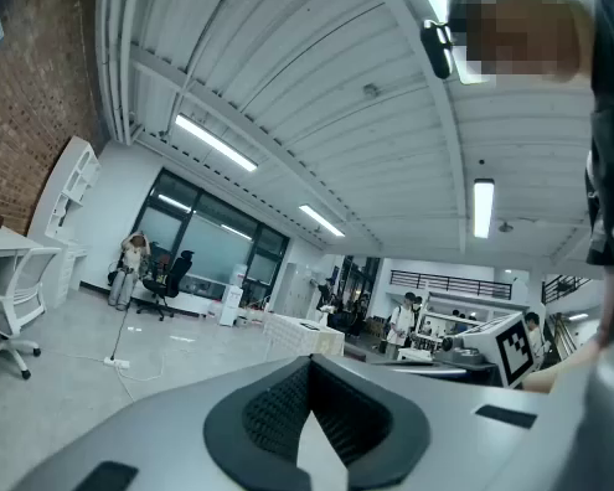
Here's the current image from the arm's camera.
| camera-to-pixel (243, 327) distance | 3.49 m |
| pixel (159, 211) depth (from camera) | 3.01 m |
| pixel (159, 211) distance from pixel (243, 327) | 2.82 m |
| camera depth of pixel (268, 264) | 4.67 m |
| depth of pixel (359, 133) | 1.80 m |
| distance between pixel (166, 201) and pixel (463, 133) | 4.43 m |
| estimated 3D distance, pixel (268, 264) to pixel (359, 133) | 3.64 m |
